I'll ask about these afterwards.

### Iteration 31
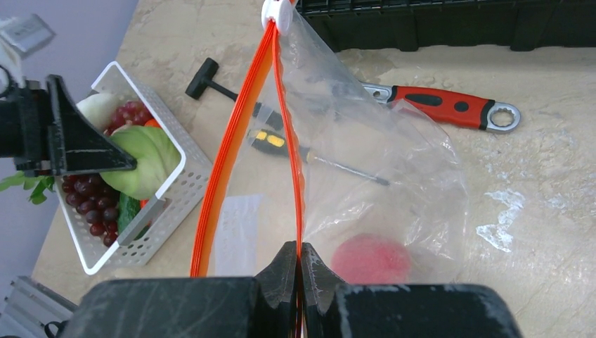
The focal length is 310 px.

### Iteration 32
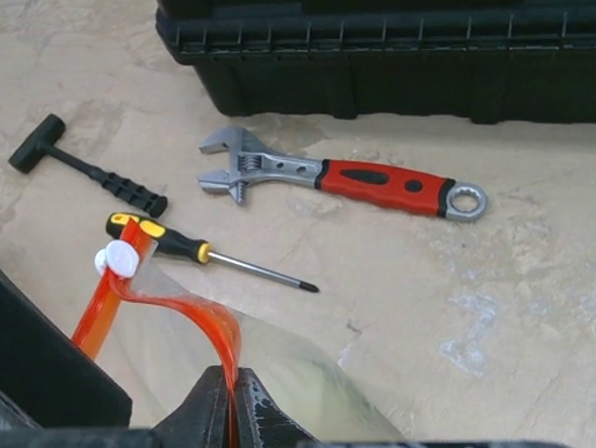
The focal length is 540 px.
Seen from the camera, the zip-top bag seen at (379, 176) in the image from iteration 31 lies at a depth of 352 mm.

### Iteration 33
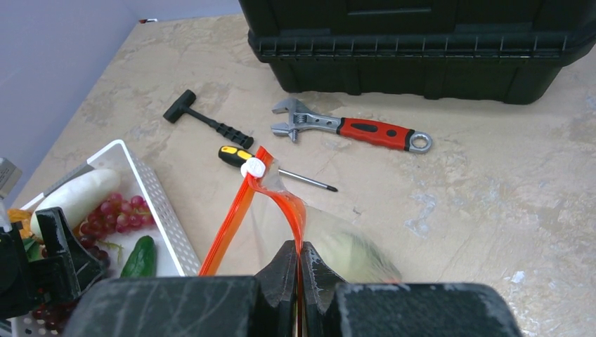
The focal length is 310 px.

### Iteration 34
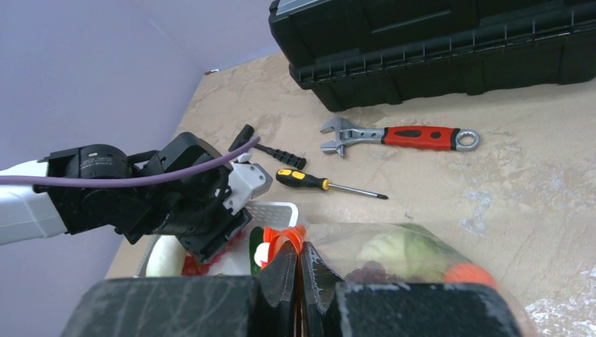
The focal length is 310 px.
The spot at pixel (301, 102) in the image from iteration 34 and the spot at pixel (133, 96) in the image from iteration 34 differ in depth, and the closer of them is the spot at pixel (301, 102) in the image from iteration 34.
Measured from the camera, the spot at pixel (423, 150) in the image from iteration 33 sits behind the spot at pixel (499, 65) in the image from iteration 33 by 62 mm.
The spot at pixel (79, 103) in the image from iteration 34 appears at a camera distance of 697 mm.
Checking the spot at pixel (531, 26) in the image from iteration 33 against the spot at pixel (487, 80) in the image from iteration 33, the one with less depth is the spot at pixel (531, 26) in the image from iteration 33.
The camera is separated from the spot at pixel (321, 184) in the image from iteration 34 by 489 mm.
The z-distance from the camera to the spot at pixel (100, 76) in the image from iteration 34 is 737 mm.
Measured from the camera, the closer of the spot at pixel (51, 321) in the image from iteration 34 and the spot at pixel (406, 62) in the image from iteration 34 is the spot at pixel (406, 62) in the image from iteration 34.
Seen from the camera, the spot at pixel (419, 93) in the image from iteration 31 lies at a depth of 346 mm.
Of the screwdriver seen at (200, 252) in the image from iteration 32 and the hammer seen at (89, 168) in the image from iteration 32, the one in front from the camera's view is the screwdriver.
